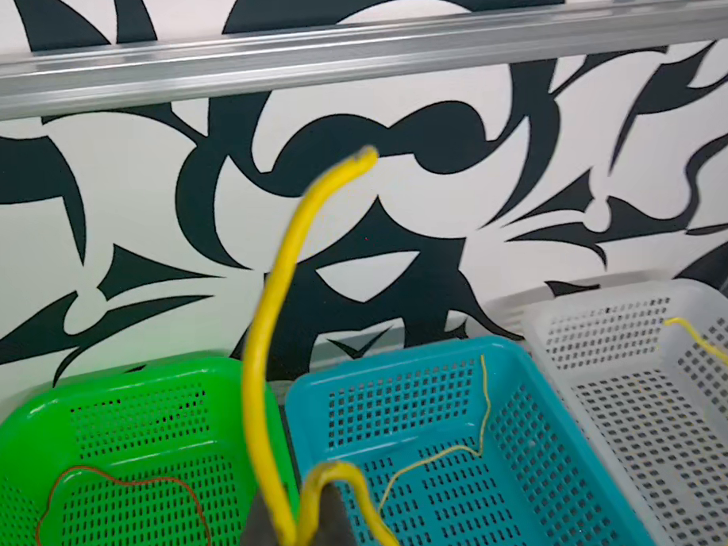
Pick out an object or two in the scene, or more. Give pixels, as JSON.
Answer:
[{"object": "red cable", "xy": [140, 483]}, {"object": "freed yellow cable", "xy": [251, 401]}]

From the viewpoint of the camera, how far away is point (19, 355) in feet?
1.578

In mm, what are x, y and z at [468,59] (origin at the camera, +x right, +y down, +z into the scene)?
(81, -161, 428)

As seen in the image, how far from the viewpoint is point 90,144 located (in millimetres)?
376

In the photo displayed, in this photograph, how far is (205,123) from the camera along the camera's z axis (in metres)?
0.403

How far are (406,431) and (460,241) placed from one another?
0.675 ft

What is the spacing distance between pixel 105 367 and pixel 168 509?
14.6 centimetres

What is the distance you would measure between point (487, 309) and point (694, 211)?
28.7 centimetres

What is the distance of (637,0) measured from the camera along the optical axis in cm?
46.7

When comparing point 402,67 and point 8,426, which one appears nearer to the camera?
point 402,67

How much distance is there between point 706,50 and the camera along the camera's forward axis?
0.562 meters

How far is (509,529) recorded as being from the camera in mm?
580

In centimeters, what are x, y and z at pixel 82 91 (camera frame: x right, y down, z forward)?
(-19.0, -11.5, 32.6)

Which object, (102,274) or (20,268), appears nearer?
(20,268)

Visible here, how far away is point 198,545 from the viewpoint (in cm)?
51.2

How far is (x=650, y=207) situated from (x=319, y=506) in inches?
28.21

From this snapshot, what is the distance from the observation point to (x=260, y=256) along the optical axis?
51.9cm

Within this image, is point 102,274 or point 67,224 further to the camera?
point 102,274
